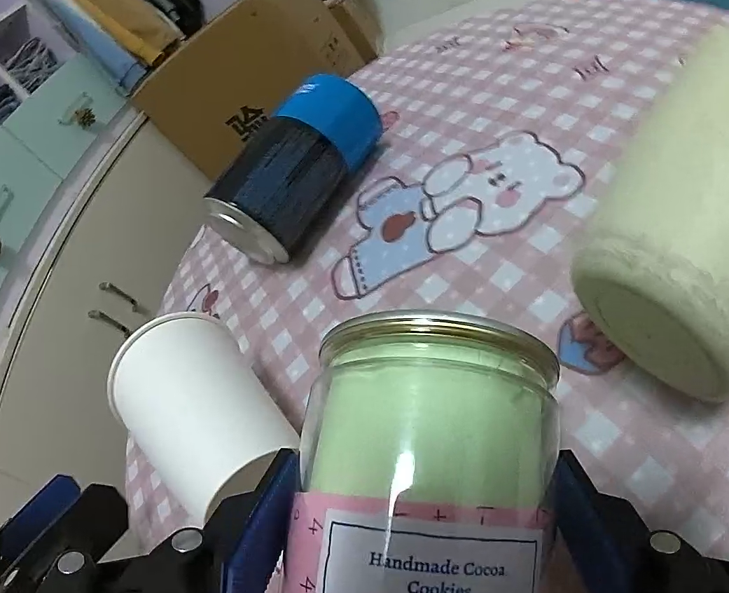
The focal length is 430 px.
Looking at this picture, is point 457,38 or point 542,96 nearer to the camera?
point 542,96

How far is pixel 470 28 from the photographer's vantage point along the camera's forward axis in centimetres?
33.8

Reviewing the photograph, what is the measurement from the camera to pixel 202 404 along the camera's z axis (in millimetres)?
146

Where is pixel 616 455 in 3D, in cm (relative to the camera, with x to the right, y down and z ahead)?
(7.7, 4.8, 11.0)

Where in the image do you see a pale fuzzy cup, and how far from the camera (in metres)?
(722, 205), 0.068 metres

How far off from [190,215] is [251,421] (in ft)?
3.343

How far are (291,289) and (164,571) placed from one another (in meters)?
0.190

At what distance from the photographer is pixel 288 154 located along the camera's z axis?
22.8 centimetres

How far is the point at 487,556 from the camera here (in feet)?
0.221

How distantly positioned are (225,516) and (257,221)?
16.4cm

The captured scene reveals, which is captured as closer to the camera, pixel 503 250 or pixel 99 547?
pixel 99 547

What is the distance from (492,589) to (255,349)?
0.626 feet

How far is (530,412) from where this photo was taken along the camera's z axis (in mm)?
85

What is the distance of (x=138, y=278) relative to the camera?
2.796ft

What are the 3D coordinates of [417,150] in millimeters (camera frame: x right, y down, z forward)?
(30, -91, 257)

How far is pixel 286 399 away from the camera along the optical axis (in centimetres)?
20.0

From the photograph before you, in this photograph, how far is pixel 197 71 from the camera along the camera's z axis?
846 mm

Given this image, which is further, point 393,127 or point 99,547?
point 393,127
